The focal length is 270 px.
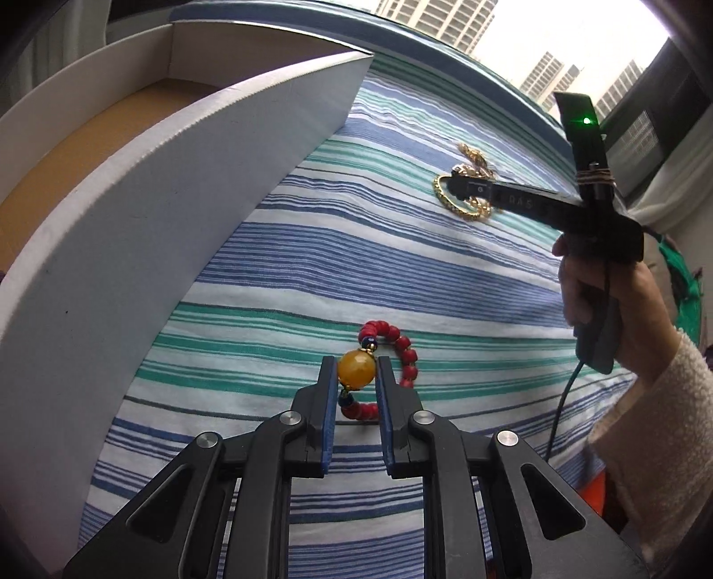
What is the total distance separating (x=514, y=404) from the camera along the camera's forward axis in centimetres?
19.3

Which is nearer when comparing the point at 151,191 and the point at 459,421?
the point at 151,191

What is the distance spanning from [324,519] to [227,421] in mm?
77

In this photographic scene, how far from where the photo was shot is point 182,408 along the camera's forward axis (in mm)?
119

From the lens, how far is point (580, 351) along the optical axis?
179 mm

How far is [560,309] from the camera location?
0.28m

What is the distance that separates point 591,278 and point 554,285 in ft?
0.61

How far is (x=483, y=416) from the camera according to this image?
0.18m

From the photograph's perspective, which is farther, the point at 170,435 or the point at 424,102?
the point at 424,102

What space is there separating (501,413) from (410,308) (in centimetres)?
11.6

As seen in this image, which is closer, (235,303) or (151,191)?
(151,191)

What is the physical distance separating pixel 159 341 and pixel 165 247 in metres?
0.06

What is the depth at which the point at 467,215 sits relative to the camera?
278 mm

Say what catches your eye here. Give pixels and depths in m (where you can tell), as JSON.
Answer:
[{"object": "striped cloth", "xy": [357, 267], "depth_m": 0.196}, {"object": "big amber bead", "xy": [355, 368], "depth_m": 0.120}, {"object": "red bead bracelet", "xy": [403, 352]}, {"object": "white open box", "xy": [178, 187], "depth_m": 0.099}]

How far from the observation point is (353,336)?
6.80 inches

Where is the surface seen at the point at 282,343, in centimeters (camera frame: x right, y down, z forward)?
(-4.2, 2.7, 15.5)

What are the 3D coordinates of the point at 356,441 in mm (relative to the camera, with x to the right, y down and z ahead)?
(1, 83, 144)

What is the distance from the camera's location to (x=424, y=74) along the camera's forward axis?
1.481 feet
